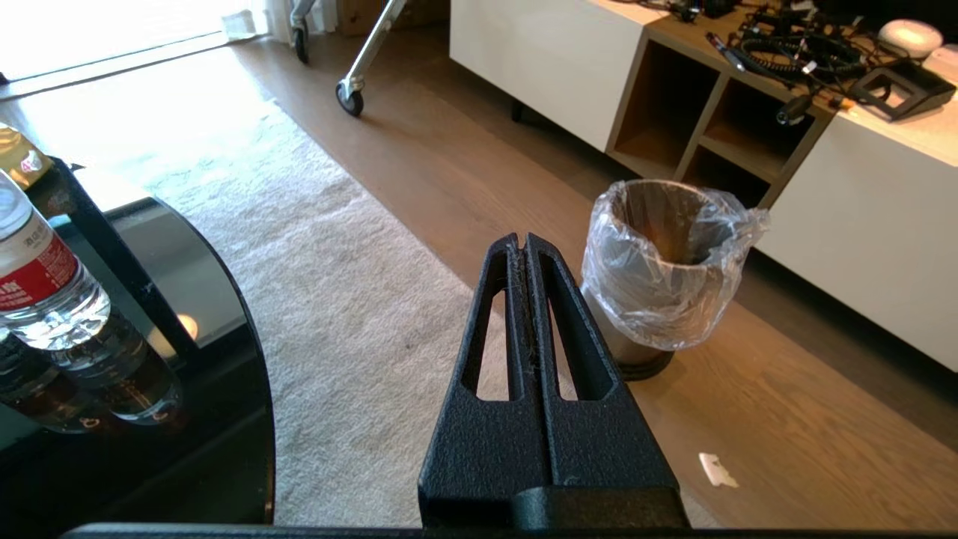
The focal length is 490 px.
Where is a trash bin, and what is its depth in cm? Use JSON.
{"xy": [673, 230], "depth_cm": 82.9}
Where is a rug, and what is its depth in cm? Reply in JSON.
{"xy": [357, 300], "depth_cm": 100.2}
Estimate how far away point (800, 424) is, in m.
0.880
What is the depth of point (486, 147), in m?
1.363
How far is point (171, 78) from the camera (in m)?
1.506
